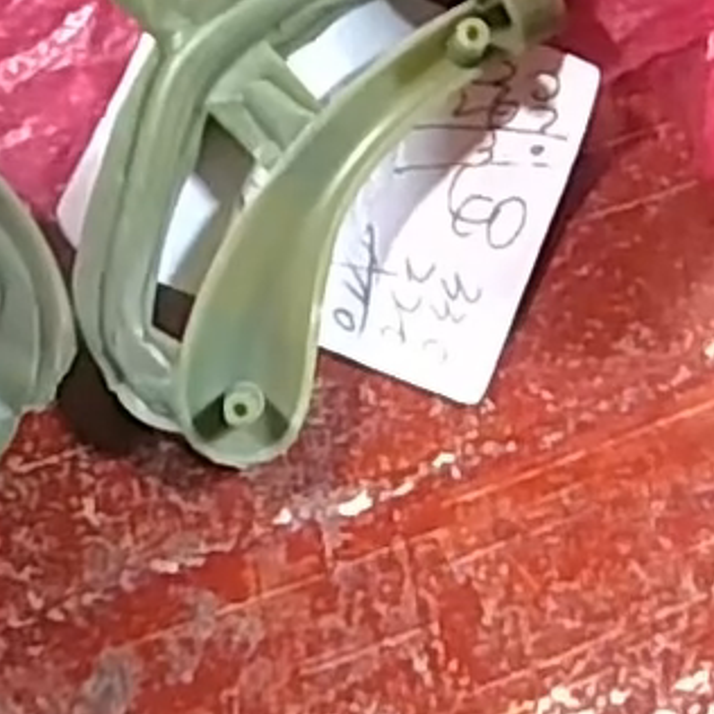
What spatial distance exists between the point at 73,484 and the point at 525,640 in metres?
0.053

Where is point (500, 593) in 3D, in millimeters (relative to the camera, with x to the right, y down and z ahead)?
(16, 26, 144)

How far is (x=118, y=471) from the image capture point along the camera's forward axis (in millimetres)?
146

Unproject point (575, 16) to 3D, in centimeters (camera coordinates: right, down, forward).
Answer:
(2.4, -3.8, 14.1)

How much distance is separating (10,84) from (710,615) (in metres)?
0.098

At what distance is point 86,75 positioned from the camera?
144 mm

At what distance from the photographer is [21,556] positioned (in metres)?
0.146

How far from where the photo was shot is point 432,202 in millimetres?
142

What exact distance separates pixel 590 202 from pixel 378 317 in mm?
27

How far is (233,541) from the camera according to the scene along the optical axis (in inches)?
5.73

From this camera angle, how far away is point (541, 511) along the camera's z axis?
0.472 feet

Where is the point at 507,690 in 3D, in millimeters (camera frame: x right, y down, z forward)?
(17, 36, 144)

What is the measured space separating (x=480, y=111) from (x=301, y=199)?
22mm

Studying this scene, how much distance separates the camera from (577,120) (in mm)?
139

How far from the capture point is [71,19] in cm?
14.5

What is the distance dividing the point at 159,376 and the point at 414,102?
40mm

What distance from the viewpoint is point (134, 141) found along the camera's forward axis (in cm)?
13.8

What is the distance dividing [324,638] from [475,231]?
4.8 cm
